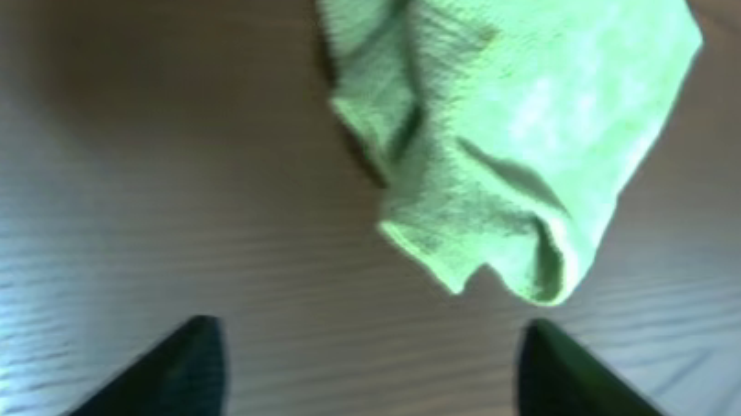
Input: For a straight-on approach to the cloth at (514,33), what lateral and vertical repositioning does the gripper need first? Answer in mm. Roughly is fine. Use signs: + is right and up.
Output: (48, 19)
Input: What advance is still needed to bring the fingertips level with the cloth at (514,33)? Answer in mm. Roughly is fine.
Output: 114
